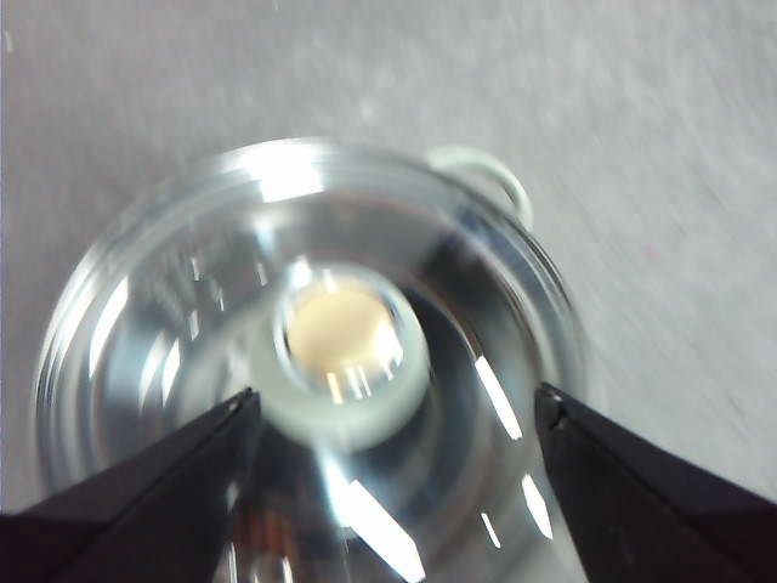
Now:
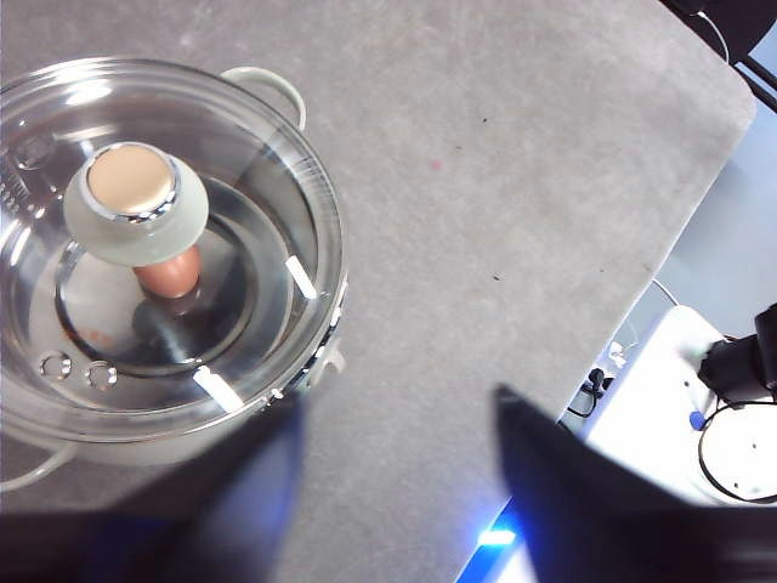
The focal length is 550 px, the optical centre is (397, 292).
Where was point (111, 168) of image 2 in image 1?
[316, 314]
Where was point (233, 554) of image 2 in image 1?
on the gripper
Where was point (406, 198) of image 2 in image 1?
[616, 296]
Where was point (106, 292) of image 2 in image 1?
hidden
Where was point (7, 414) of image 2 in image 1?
out of view
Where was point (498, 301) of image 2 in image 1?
[742, 442]
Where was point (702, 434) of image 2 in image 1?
out of view
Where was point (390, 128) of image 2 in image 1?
[595, 207]
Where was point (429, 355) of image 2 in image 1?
hidden
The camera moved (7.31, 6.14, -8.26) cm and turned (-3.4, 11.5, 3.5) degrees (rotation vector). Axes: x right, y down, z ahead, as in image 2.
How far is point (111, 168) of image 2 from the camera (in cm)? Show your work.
Match in image 1: (316, 314)
Lens distortion: small
With the camera's turn undone = (316, 314) rotated by (3.4, -11.5, -3.5) degrees = (199, 290)
Shift in y = 290 − 168 = 122 px
Pixels from centre = 290 − 292 = -2 px
Depth = (focal length × move down − pixels from centre × move ahead) / shift = (550 × 6.14 − (-2) × (-8.26)) / 122 = (3377 − 16.52) / 122 = 3360.48 / 122 = 27.5 cm
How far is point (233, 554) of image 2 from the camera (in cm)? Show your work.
Match in image 1: it moves with the camera, so can't triangulate
Depth by eye ≈ 8.8 cm
